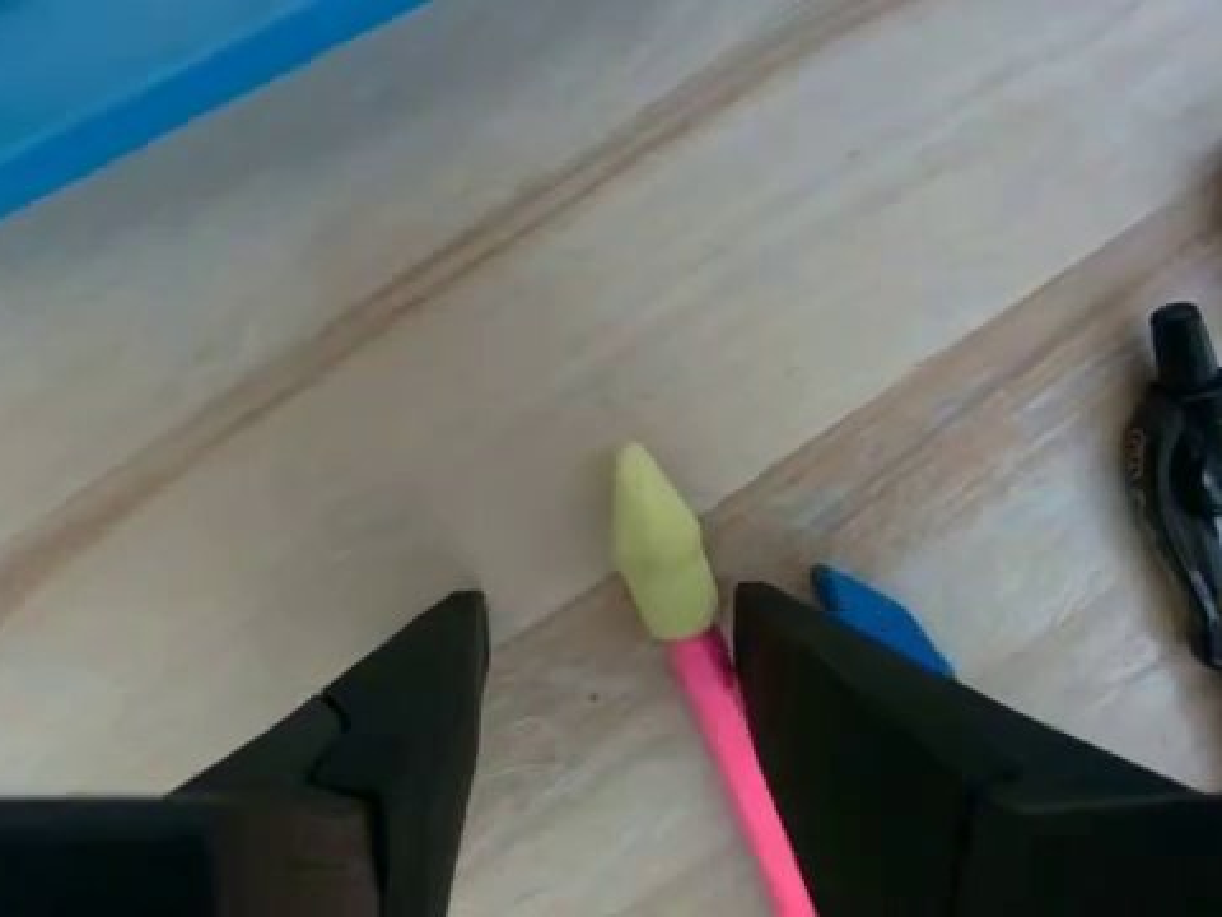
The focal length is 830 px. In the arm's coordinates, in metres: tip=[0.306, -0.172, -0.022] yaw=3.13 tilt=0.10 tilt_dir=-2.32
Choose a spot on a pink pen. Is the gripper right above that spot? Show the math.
Pink pen: pixel (709, 668)
Spot straight below the gripper: (597, 612)
Offset right in the picture ≈ 0.011 m
Offset up in the picture ≈ -0.001 m
Picture right, in the arm's axes = (cos(yaw), sin(yaw)) = (cos(3.13), sin(3.13)) = (-1.000, 0.012)
Picture up, in the arm's axes = (-sin(yaw), cos(yaw)) = (-0.012, -1.000)
Move = offset right × picture right + offset up × picture up = 0.011 × (-1.000, 0.012) + (-0.001) × (-0.012, -1.000) = (-0.011, 0.001) m
Goal = tip + move = (0.306, -0.172) + (-0.011, 0.001) = (0.295, -0.171) m
Distance to move = √((-0.011)² + 0.001²) = 0.011 m
Lined up (within 0.02 m)? 0.011 < 0.02, so yes
